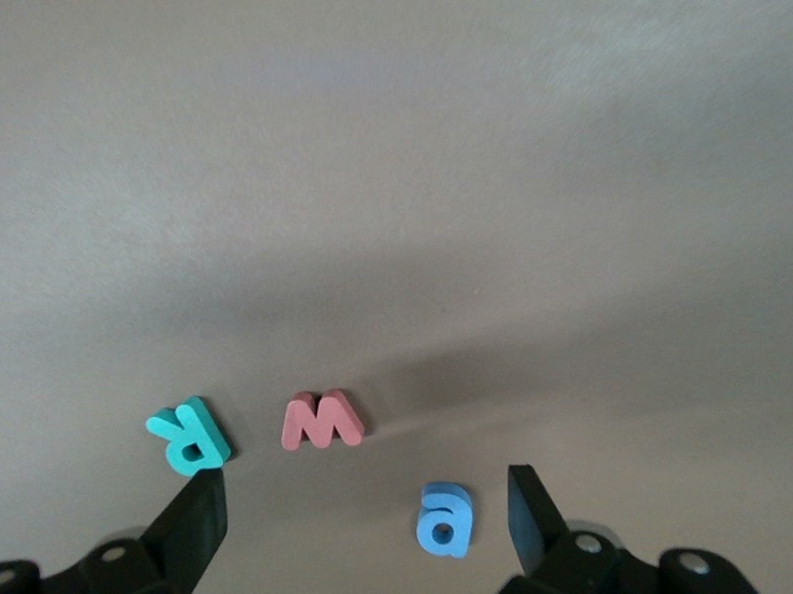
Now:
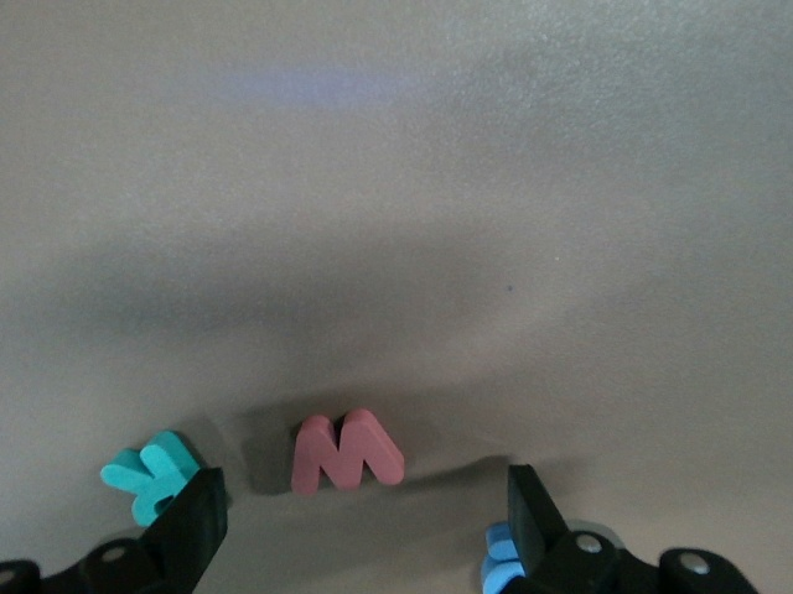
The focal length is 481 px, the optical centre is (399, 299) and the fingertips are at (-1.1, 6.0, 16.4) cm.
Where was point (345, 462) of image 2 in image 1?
[320, 426]
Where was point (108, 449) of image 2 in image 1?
[151, 407]
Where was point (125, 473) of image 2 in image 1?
[163, 424]
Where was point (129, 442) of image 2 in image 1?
[167, 403]
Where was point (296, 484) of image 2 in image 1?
[285, 441]
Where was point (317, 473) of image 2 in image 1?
[300, 433]
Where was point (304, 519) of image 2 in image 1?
[289, 469]
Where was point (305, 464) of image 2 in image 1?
[292, 426]
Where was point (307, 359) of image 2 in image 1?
[299, 350]
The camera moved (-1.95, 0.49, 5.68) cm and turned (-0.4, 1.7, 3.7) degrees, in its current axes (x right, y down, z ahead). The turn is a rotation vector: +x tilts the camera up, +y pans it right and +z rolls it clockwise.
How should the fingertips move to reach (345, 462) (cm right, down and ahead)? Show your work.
Same point in image 1: (320, 426)
Lens distortion: small
With the camera's turn undone = (320, 426) rotated by (0.4, -1.7, -3.7) degrees = (314, 428)
Shift in y = 428 - 462 = -34 px
Pixels from centre = 428 - 299 = 129 px
Depth = (focal length · move down - pixels from centre · move ahead) / shift = (481 · 0.49 - 129 · 5.68) / (-34) = (235.69 - 732.72) / (-34) = -497.03 / (-34) = 14.6 cm
Right of the camera = (x - centre x) · depth / focal length = (345 - 399) · 14.6 / 481 = -1.6 cm
Down from the camera = (y - centre y) · depth / focal length = (462 - 299) · 14.6 / 481 = 4.9 cm
Offset = (right, down, depth) - fingertips = (-1.6, 4.9, 14.6) - (-1.1, 6.0, 16.4) = (-0.5, -1.1, -1.8) cm
Between the fingers? maybe
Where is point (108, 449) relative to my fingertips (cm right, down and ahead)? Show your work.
Same point in image 1: (151, 407)
Lens distortion: small
With the camera's turn undone = (151, 407) rotated by (0.4, -1.7, -3.7) degrees = (141, 422)
Shift in x = 141 - 108 = 33 px
Pixels from centre = 141 - 399 = -258 px
Depth = (focal length · move right - pixels from centre · move ahead) / shift = (481 · (-1.95) - (-258) · 5.68) / 33 = (-937.95 - (-1465.44)) / 33 = 527.49 / 33 = 16.0 cm
Right of the camera ≈ -9.8 cm
Down from the camera ≈ 5.1 cm
Offset = (right, down, depth) - fingertips = (-9.8, 5.1, 16.0) - (-1.1, 6.0, 16.4) = (-8.7, -0.9, -0.4) cm
Between the fingers? no
